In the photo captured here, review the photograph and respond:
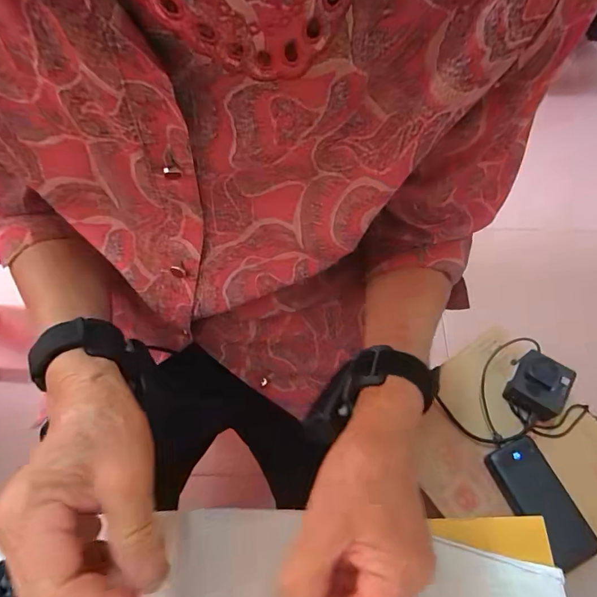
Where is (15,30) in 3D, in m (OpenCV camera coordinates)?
(-0.126, -0.120, 0.202)

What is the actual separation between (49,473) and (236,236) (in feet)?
0.61

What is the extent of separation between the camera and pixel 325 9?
0.552 ft

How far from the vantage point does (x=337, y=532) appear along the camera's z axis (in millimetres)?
201

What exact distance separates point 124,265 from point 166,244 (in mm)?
33

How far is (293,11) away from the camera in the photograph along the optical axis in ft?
0.54

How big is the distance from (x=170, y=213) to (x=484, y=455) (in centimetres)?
51.3

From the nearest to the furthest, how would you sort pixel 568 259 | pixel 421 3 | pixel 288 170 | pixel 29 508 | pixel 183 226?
pixel 421 3
pixel 29 508
pixel 288 170
pixel 183 226
pixel 568 259

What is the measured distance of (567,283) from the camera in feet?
5.37

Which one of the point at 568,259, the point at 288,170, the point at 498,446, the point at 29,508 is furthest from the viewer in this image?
the point at 568,259

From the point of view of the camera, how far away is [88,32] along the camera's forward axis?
188 millimetres

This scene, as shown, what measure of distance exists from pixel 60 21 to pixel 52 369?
0.633 ft

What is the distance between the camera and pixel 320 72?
19.6 cm

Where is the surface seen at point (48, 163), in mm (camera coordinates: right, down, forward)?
(-153, -83, 272)

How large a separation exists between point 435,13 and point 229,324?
0.27 m

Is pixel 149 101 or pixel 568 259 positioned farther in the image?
pixel 568 259

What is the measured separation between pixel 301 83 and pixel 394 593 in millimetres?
251

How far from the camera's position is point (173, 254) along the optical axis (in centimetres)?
31.3

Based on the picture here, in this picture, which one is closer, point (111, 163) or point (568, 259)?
point (111, 163)

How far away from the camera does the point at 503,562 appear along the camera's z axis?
251 mm

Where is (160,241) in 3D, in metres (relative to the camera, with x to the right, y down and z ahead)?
(-0.099, -0.041, 0.310)

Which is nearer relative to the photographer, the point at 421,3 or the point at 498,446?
the point at 421,3

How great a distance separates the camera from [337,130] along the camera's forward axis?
0.764ft
